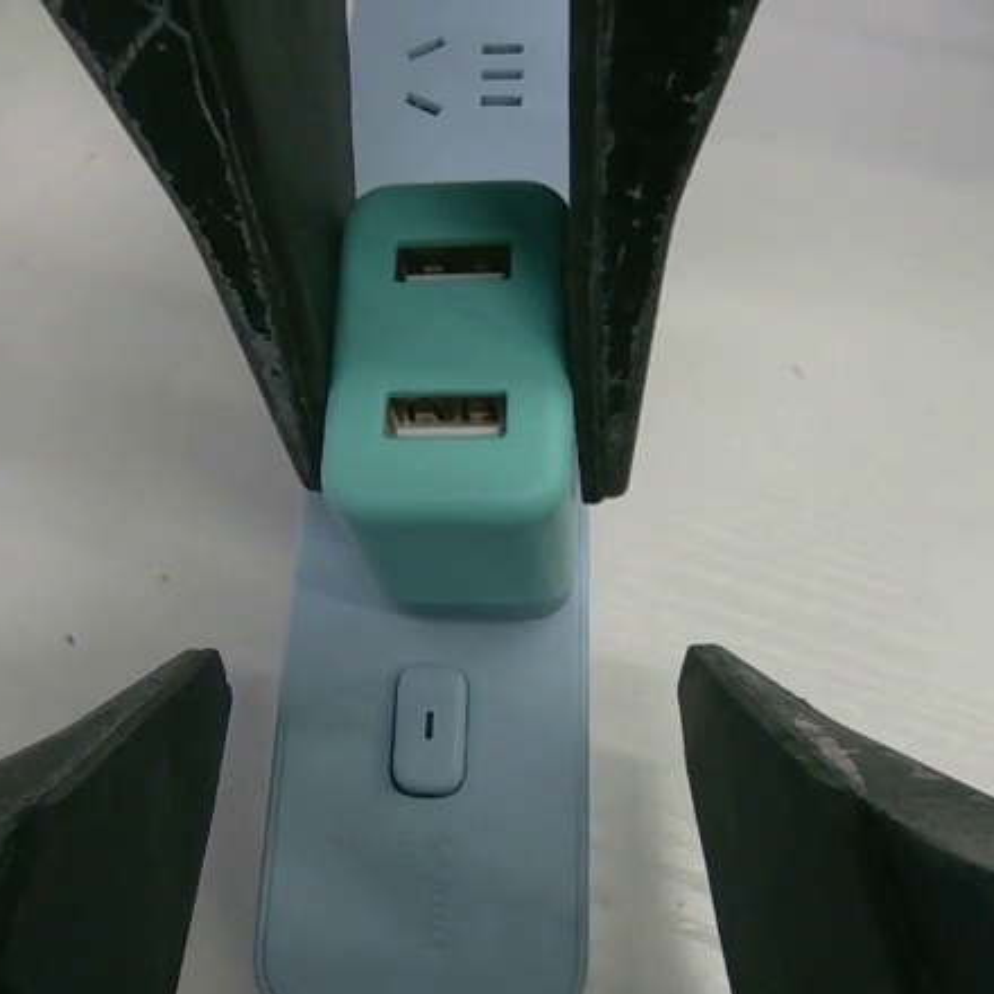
Input: Find the distance between the teal plug at 448,475 and the camera.
[A] 15 cm [B] 10 cm
Output: B
Input: Please estimate the fingertips' distance from the white power strip at 461,66.
[A] 11 cm [B] 3 cm [C] 22 cm [D] 6 cm
Output: A
